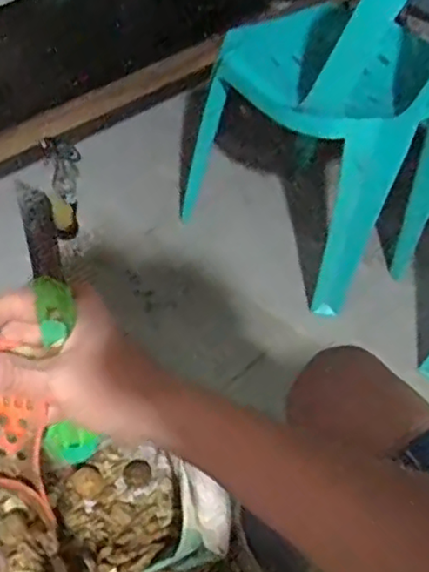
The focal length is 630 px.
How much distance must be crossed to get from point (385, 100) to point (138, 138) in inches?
25.98

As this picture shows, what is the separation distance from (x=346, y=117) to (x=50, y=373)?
0.917m

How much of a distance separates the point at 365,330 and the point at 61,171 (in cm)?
69.2

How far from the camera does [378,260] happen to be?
1.437m

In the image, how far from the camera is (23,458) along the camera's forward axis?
31.2 centimetres

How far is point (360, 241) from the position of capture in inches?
49.22

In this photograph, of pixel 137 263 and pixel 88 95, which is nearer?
pixel 137 263

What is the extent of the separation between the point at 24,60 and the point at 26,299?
1.224m

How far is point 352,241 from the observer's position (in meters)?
1.255

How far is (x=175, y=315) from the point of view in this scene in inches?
50.93

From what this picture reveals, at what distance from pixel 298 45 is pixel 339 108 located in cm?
16.5

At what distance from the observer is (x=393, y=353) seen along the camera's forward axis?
1283 millimetres

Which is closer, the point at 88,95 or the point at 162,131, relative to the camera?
the point at 88,95

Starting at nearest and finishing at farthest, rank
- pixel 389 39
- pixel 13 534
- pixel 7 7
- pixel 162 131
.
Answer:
pixel 13 534, pixel 389 39, pixel 7 7, pixel 162 131

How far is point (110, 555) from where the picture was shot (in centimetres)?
86.1

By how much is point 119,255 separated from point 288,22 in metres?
0.524

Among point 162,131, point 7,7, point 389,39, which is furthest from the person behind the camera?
point 162,131

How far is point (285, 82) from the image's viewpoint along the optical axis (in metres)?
1.154

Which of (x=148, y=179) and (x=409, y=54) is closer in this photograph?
(x=409, y=54)

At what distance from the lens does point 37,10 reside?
1.398 m

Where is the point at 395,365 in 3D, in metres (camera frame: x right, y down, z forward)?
(0.351, 0.160, 1.274)

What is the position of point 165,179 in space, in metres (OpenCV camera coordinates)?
(-0.131, -0.270, 1.669)

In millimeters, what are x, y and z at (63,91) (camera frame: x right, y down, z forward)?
(-349, -440, 1474)
